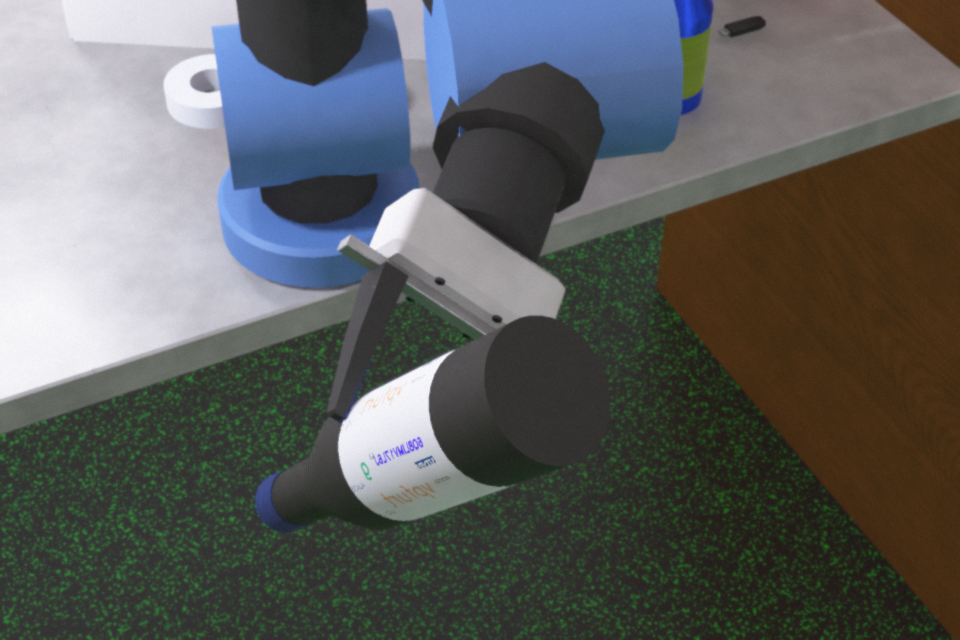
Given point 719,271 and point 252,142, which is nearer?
point 252,142

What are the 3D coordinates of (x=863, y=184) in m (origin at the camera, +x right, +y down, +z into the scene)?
(0.458, -0.162, 1.786)

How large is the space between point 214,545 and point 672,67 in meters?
1.413

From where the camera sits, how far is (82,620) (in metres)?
1.927

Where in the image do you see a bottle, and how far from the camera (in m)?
(451,431), 0.580 m

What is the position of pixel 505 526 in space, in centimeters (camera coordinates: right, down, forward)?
(3.5, 28.2, 204.0)

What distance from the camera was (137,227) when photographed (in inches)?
41.40

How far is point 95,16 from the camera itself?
1200 mm

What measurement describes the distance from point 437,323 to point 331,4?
1436 millimetres

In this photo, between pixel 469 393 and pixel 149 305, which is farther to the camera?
pixel 149 305

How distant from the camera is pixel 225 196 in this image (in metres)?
1.022

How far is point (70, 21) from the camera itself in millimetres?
1205

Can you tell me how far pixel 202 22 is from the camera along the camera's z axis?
1.195 m

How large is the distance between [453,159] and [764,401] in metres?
1.520

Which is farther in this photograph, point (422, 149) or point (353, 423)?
point (422, 149)

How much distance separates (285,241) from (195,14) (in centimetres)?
29.4

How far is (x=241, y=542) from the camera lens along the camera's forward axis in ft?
6.621

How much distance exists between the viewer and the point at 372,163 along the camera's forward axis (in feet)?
3.166
